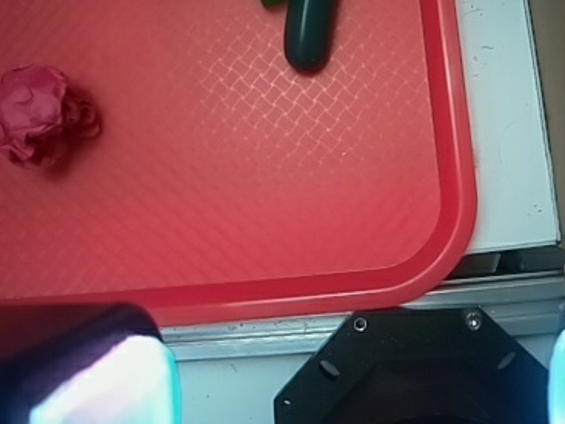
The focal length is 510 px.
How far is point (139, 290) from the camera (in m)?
0.287
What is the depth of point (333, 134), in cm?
29.5
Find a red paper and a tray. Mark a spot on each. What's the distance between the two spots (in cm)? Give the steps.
Red paper: pixel (37, 117), depth ~ 26.7 cm
Tray: pixel (342, 176), depth ~ 29.3 cm
Gap in the image plane ~ 16.7 cm
Depth gap = 29.3 - 26.7 = 2.6 cm
Straight-line distance = sqrt(gap in the image plane**2 + depth gap**2) = sqrt(16.7**2 + 2.6**2) = 16.9 cm
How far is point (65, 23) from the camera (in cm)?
30.4
